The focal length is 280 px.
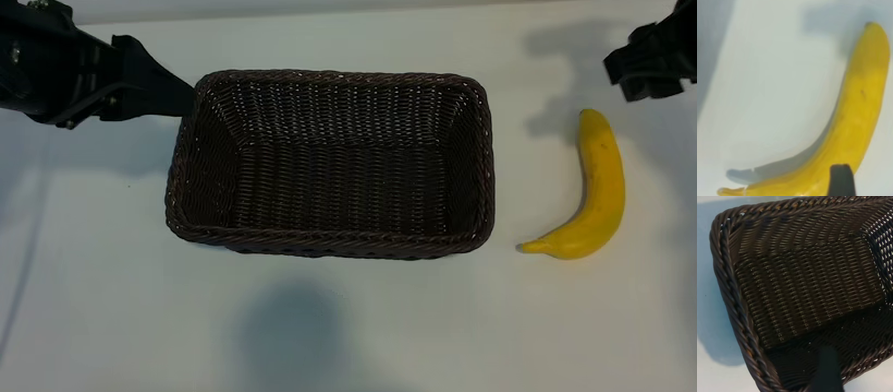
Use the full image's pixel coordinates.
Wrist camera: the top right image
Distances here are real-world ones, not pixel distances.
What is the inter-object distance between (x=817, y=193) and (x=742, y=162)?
0.270ft

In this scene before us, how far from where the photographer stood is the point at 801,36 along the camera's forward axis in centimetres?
28.9

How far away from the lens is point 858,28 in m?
0.285

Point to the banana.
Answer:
[854, 124]

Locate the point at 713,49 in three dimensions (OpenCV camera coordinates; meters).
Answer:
(-0.084, -0.050, 0.290)

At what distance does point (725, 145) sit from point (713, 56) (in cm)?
9.2

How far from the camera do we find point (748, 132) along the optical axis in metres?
0.287

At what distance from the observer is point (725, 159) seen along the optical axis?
11.15 inches

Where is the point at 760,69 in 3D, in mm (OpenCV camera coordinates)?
(-35, -30, 290)

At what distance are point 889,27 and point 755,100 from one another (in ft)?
0.509

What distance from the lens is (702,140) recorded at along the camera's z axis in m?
0.284

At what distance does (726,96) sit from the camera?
0.287 meters

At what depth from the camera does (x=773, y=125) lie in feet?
0.948

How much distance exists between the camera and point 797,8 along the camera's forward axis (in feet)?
0.949

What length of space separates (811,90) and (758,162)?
90 millimetres
